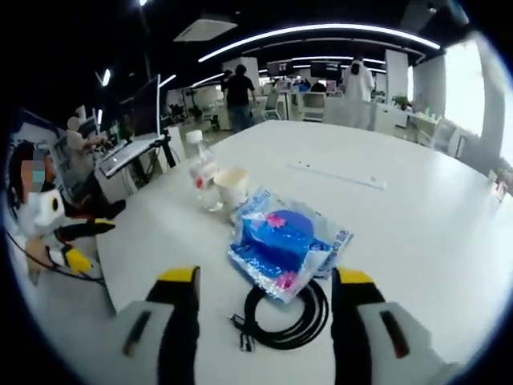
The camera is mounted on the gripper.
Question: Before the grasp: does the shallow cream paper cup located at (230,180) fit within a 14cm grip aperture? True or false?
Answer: true

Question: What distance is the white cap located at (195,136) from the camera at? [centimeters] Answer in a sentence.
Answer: The white cap located at (195,136) is at a depth of 28.3cm.

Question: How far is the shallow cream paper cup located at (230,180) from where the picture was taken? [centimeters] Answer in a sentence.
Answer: The shallow cream paper cup located at (230,180) sits 31.8cm from the camera.

